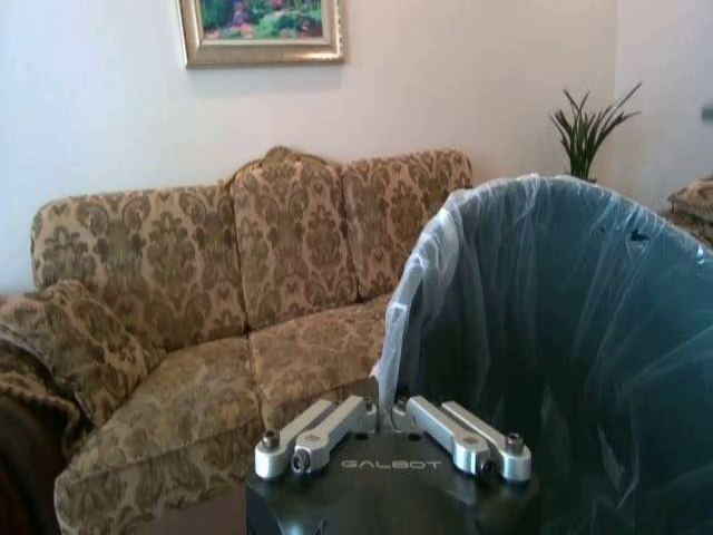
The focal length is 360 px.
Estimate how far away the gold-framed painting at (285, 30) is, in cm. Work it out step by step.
Real size ≈ 77.8 cm
Endpoints: (183, 34), (342, 28)
Size in pixels = √((342 - 183)² + (34 - 28)²) = 159 px
Depth = focal length · real size / size in pixels = 360 · 77.8 / 159 = 176.2 cm
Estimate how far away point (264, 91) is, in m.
1.84
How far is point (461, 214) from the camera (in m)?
0.25
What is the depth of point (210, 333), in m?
1.52
